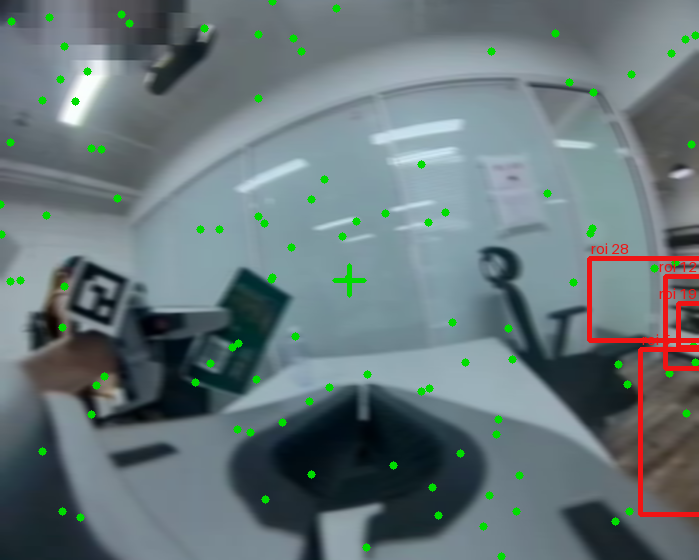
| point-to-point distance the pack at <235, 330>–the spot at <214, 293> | 1724 mm. |
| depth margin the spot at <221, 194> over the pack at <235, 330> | 1365 mm. |
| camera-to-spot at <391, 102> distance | 1183 mm. |
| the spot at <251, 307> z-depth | 264 mm. |
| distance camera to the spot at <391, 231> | 1206 mm. |
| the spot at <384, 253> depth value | 1220 mm. |
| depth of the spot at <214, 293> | 1639 mm. |
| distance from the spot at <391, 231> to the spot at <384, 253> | 139 mm. |
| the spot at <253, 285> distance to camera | 268 mm. |
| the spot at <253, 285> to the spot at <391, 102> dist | 1585 mm. |
